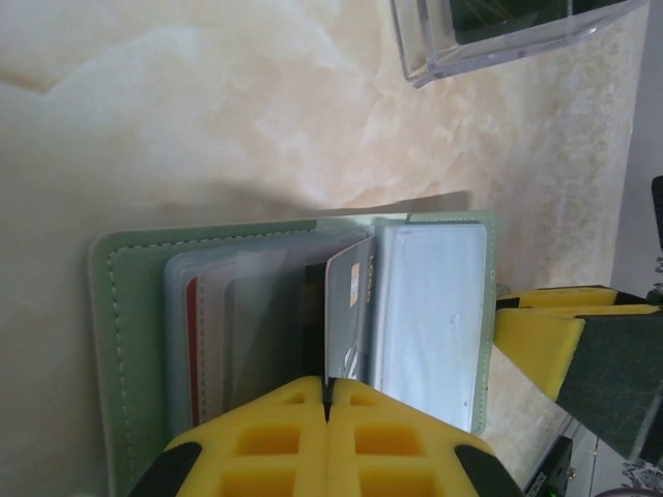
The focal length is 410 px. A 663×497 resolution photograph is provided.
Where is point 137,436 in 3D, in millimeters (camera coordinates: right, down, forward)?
(-41, 40, 87)

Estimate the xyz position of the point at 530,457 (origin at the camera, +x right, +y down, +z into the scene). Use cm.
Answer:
(17.1, 17.0, 33.4)

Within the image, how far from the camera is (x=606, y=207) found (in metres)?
0.414

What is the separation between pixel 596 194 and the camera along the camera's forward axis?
0.372 m

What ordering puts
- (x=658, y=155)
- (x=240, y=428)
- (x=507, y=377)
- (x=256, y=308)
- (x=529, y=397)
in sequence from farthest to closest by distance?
(x=658, y=155) → (x=529, y=397) → (x=507, y=377) → (x=256, y=308) → (x=240, y=428)

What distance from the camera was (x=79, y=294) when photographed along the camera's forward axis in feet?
0.251

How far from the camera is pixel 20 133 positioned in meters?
0.067

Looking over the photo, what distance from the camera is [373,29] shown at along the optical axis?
4.92 inches

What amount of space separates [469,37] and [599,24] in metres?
0.039

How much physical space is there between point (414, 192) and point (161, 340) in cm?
10.4

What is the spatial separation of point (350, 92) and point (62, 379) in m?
0.103

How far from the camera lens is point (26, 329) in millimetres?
71

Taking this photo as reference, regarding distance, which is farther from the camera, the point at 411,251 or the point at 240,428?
the point at 411,251

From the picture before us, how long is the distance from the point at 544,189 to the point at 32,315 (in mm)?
279

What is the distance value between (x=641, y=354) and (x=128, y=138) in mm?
184

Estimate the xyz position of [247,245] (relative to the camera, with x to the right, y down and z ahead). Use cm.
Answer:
(-1.8, -0.1, 9.6)

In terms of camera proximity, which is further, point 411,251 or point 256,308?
point 411,251

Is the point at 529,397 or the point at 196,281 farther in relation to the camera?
the point at 529,397

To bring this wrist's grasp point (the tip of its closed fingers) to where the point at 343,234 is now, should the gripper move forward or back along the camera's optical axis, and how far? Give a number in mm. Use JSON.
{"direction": "forward", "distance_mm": 26}

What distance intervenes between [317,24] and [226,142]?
4.4 centimetres

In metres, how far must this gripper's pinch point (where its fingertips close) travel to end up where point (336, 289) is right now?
0.026

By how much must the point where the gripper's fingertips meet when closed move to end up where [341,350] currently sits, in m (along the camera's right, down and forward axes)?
(0.004, -0.009, 0.012)

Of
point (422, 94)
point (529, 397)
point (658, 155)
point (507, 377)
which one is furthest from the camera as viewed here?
point (658, 155)

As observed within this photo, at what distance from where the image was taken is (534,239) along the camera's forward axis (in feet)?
0.860

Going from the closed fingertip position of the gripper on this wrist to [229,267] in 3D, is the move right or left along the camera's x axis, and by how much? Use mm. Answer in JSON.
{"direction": "left", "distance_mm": 21}

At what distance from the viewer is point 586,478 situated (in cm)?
55.4

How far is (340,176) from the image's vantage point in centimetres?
12.3
